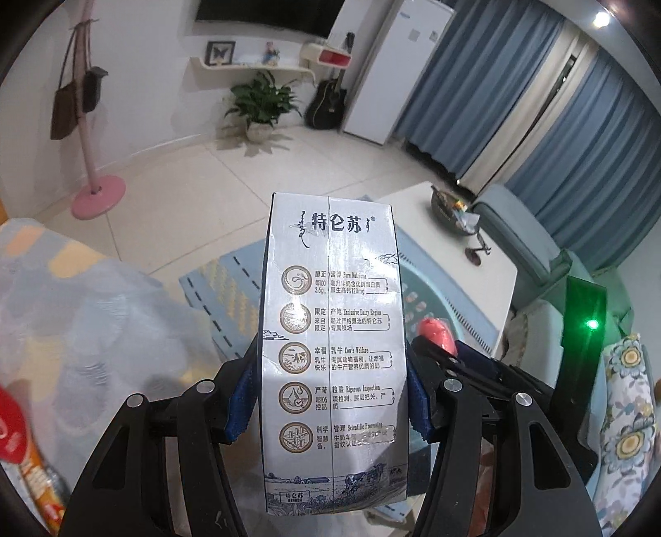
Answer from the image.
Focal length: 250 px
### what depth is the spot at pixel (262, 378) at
About 7.6 cm

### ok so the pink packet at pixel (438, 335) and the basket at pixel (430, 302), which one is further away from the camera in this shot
The basket

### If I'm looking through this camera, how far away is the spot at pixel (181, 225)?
About 101.7 cm

